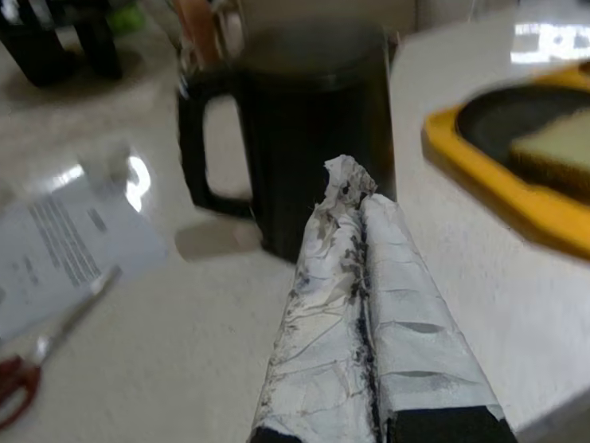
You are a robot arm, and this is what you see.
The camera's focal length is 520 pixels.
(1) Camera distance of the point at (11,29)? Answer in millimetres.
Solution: The picture puts the point at (11,29) at a depth of 2841 mm.
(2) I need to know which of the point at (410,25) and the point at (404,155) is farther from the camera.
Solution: Looking at the point at (410,25) and the point at (404,155), the one further back is the point at (410,25).
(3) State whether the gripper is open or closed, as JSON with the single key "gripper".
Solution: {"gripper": "closed"}
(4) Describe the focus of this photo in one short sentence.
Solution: The gripper fingers are fairly sharp, but the table and the objects on it are blurry.
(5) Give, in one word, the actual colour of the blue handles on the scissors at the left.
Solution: Red
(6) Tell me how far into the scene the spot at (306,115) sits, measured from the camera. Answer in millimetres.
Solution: The camera is separated from the spot at (306,115) by 394 mm.
